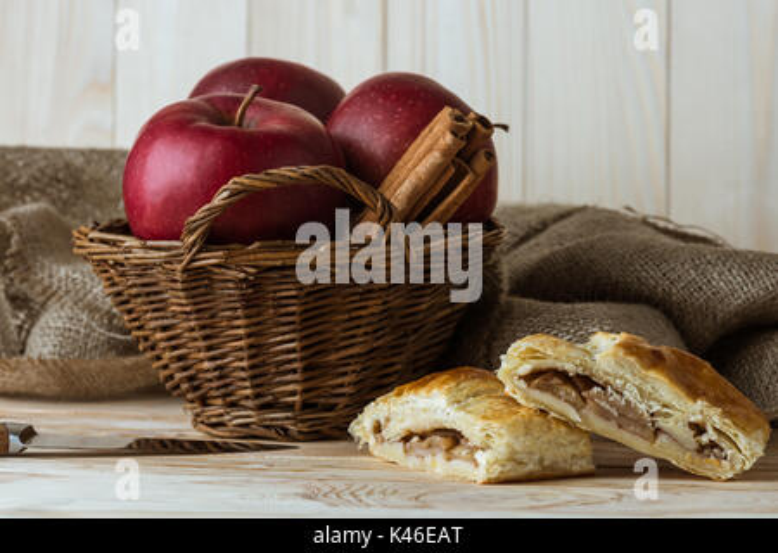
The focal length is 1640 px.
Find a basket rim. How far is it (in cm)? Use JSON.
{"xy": [211, 253], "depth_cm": 59.5}
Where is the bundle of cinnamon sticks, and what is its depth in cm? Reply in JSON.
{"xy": [440, 168], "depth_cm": 61.1}
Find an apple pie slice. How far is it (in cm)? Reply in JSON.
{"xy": [640, 398], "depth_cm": 58.3}
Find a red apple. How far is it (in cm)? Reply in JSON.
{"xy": [222, 156], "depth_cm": 61.1}
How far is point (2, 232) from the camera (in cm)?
78.8
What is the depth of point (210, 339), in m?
0.62
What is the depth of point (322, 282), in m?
0.60
